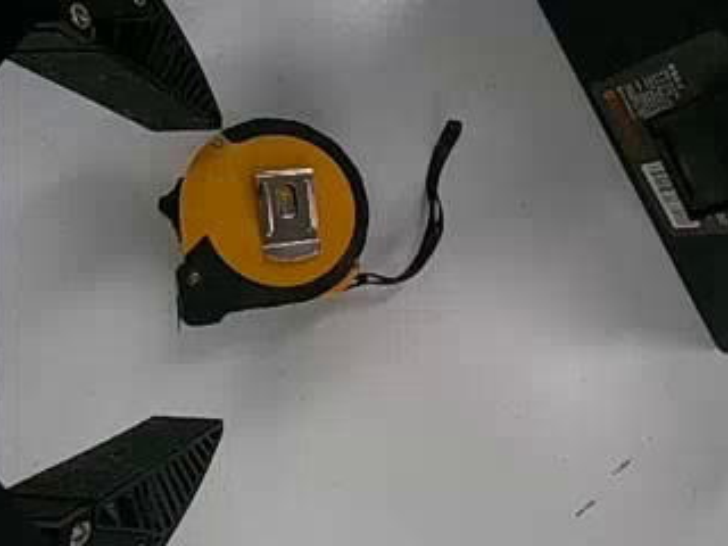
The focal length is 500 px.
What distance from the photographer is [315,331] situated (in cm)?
23.8

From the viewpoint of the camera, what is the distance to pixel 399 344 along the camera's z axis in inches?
9.95

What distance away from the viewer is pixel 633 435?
1.016 feet

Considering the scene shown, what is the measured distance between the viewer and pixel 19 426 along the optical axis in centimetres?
20.1

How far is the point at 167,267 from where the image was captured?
0.707 feet

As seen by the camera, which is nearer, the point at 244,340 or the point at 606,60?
the point at 244,340

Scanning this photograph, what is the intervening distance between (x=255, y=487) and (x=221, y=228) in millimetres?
124

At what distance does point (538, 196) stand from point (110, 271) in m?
0.22

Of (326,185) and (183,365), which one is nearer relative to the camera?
(326,185)

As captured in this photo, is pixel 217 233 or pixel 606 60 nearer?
pixel 217 233

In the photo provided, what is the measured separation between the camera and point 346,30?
23.8 centimetres

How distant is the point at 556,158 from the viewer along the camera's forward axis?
11.14 inches

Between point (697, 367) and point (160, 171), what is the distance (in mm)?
356

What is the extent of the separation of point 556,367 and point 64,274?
25.3cm

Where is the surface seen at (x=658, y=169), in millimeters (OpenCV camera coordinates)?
(172, -61, 275)

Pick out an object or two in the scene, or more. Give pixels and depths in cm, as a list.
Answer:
- thin black strap [433, 224]: 24.1 cm
- steel clip [290, 214]: 19.3 cm

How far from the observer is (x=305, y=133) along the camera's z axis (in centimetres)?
19.6

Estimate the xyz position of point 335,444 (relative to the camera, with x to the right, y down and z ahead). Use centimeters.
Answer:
(-1.3, 8.4, 24.3)
